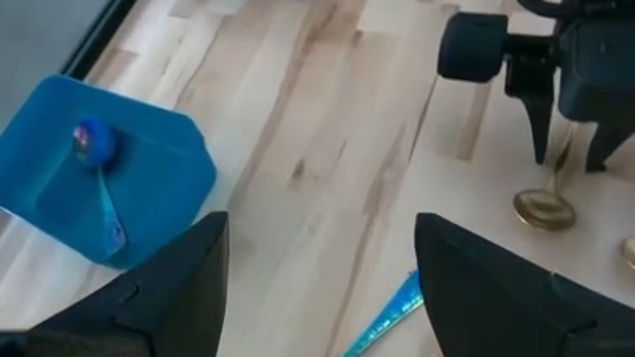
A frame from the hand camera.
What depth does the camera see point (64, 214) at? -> about 43.0 cm
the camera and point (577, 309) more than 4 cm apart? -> yes
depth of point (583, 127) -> about 37.2 cm
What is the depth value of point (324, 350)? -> about 34.0 cm
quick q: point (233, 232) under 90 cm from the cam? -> yes
